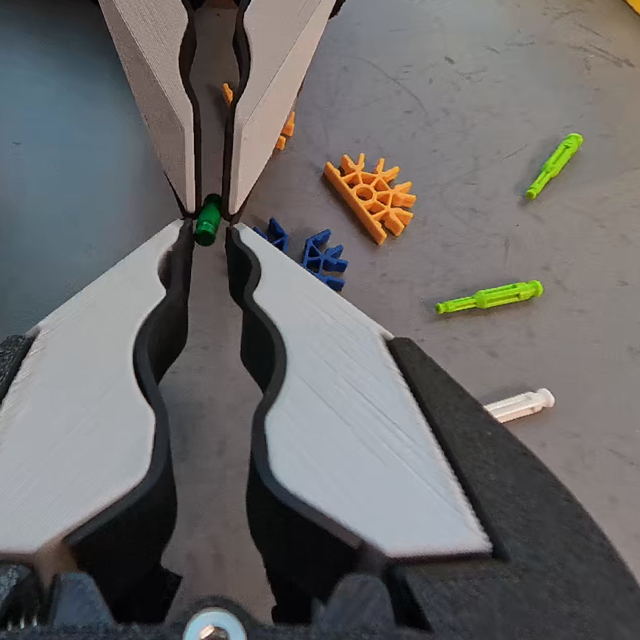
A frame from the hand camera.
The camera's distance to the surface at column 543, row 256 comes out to 22.1 cm.
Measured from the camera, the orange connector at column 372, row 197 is 21.0 cm away.
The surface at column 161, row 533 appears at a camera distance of 7.3 cm.
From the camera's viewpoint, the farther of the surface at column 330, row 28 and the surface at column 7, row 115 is the surface at column 330, row 28.
